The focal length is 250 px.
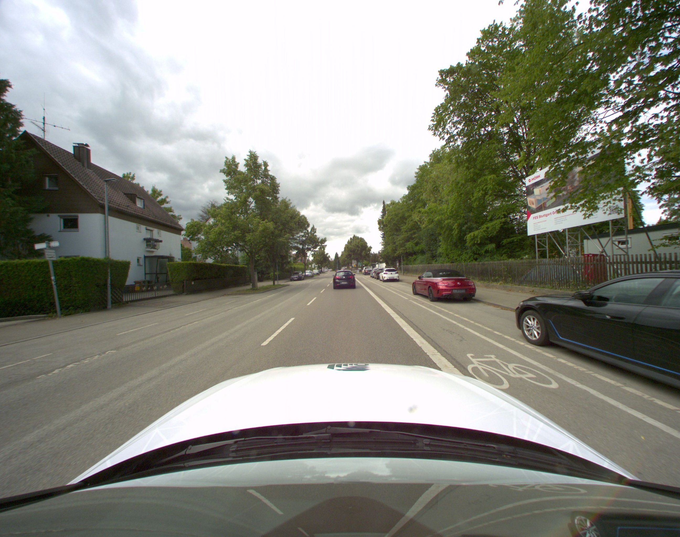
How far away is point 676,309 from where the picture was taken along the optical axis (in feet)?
9.35

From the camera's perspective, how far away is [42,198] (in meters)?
16.3

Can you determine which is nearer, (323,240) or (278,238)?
(278,238)

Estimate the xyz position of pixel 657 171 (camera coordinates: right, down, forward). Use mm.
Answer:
(7874, -2365, 6412)

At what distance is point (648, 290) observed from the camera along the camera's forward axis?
3272mm

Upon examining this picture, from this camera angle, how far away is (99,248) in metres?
17.1

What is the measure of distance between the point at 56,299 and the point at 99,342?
628cm

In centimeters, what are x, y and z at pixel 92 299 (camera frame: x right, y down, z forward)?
(-1136, 142, 1144)

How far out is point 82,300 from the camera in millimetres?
11156

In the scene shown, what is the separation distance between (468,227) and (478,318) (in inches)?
474

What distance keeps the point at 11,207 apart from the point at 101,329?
11768 mm

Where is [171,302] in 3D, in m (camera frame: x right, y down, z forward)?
(-9.96, 2.01, 14.62)

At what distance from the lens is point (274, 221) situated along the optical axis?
64.6 feet

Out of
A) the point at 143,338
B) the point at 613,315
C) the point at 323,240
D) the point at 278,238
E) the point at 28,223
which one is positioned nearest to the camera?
the point at 613,315

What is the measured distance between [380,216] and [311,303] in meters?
52.8

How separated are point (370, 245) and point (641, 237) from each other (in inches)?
2162

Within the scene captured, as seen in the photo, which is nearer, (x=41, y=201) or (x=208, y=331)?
(x=208, y=331)

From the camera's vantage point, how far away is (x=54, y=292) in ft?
35.9

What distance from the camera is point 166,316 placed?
10.1 metres

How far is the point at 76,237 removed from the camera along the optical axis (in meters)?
16.9

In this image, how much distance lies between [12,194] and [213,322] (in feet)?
51.4

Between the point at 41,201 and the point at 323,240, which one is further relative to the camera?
the point at 323,240

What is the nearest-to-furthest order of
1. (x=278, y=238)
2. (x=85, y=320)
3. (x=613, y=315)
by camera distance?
(x=613, y=315) → (x=85, y=320) → (x=278, y=238)
